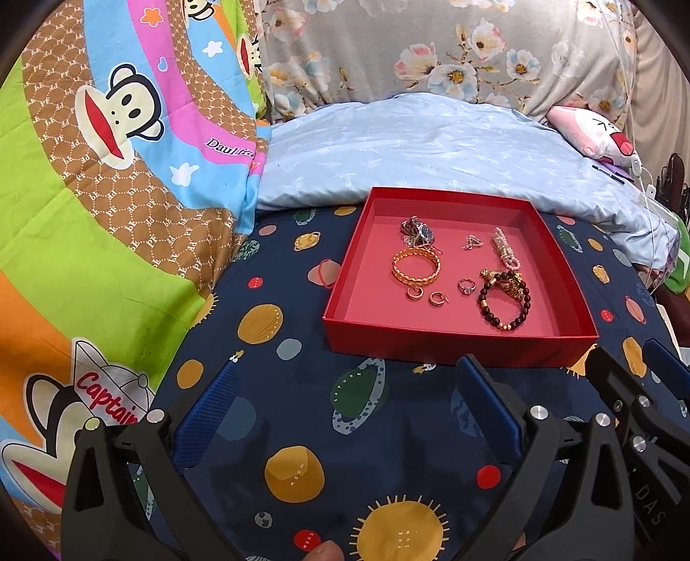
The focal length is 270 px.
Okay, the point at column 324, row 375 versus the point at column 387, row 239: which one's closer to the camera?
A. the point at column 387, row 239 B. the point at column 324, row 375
B
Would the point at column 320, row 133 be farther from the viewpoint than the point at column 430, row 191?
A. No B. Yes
B
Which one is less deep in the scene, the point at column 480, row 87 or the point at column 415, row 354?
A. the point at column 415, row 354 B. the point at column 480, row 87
A
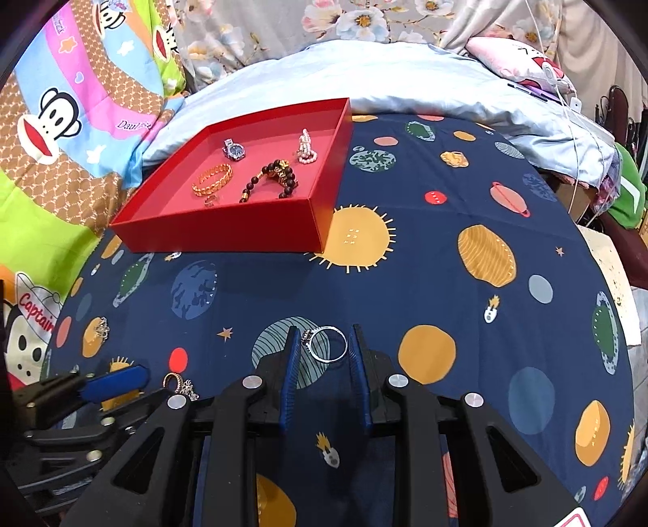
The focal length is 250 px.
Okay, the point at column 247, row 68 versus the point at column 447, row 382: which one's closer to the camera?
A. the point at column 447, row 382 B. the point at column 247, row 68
A
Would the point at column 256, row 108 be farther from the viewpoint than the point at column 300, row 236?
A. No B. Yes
B
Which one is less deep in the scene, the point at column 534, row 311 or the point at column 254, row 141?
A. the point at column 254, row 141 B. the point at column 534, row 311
B
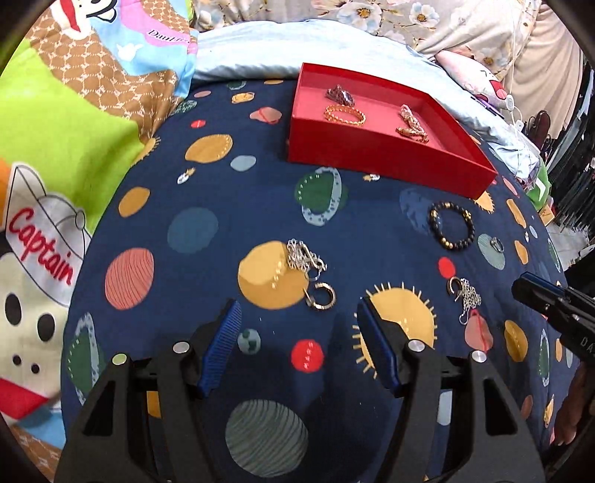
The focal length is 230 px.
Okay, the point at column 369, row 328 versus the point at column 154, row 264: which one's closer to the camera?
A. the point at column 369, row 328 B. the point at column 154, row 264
A
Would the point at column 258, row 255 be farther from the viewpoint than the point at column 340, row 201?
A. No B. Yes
A
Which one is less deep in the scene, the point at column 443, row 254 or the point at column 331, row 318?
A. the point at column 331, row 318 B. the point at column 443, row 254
A
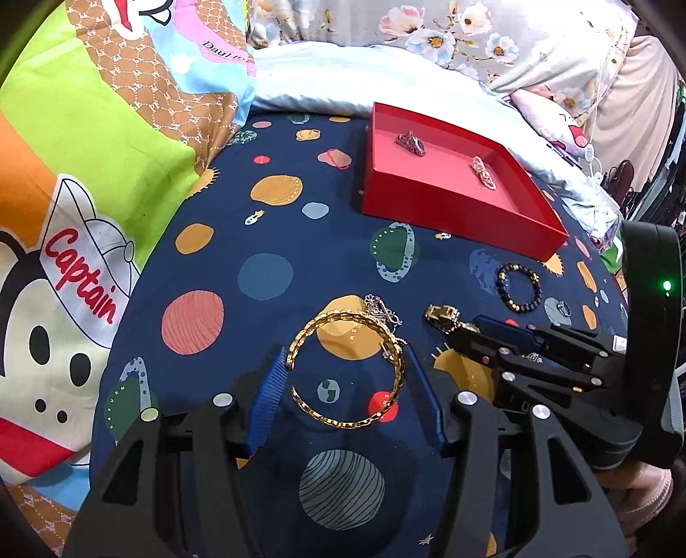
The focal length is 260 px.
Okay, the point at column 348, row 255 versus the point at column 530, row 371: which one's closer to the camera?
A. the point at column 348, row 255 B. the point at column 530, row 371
B
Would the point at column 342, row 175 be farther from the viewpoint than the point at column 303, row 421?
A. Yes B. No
A
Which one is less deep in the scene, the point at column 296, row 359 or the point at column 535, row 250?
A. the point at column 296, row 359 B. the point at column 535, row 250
A
